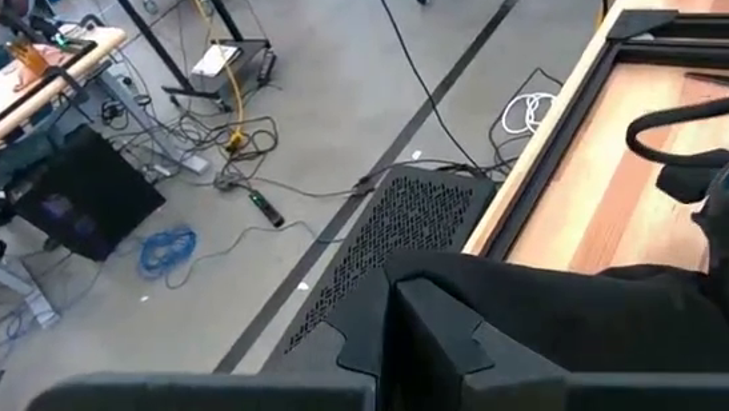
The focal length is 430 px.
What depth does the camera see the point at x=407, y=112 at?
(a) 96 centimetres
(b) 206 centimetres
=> (b) 206 centimetres
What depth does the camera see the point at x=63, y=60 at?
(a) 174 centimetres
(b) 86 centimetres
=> (a) 174 centimetres
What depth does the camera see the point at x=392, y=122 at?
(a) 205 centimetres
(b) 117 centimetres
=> (a) 205 centimetres
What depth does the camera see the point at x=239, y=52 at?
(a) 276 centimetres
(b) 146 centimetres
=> (a) 276 centimetres
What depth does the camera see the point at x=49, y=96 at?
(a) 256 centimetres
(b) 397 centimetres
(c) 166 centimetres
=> (c) 166 centimetres
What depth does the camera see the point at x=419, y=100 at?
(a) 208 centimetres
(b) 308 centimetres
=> (a) 208 centimetres
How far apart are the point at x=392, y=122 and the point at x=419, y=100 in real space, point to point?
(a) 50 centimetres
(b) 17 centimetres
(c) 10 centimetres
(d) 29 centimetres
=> (b) 17 centimetres
